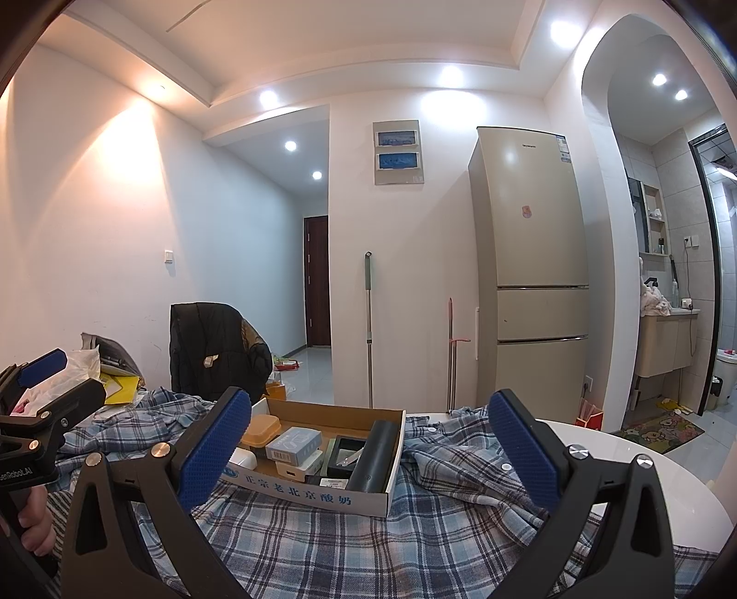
Find the orange lidded case. Give the pixel, then the depth in m.
x=261, y=431, 0.33 m

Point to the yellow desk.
No yellow desk in view, so I can't say.

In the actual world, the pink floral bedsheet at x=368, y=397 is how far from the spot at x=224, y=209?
No pink floral bedsheet in view, so I can't say.

Tell me the distance between the camera and the spot at x=233, y=236.
~2.69 m

